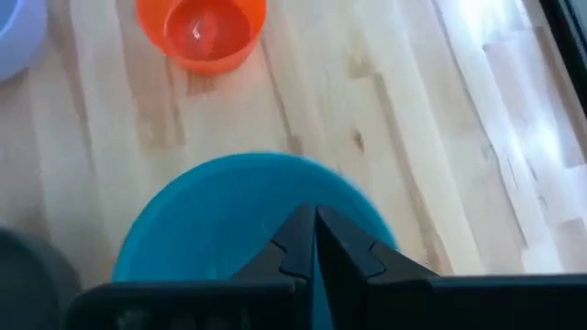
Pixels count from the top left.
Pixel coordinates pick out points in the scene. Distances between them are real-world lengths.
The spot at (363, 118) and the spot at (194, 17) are 20.8 cm apart.
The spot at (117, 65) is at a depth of 30.0 cm.
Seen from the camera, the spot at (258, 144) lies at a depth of 30.1 cm.
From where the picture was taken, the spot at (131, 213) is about 27.8 cm away.
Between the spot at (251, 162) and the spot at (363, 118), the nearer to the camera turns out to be the spot at (251, 162).
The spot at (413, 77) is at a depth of 33.2 cm.
